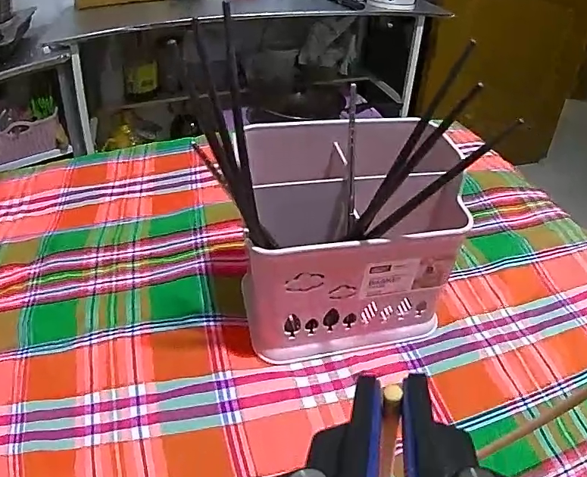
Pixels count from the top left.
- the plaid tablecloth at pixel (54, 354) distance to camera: 32.4 centimeters
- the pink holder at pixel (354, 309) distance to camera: 31.6 centimeters
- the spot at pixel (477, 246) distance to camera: 42.7 centimeters
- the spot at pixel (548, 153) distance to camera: 209.9 centimeters
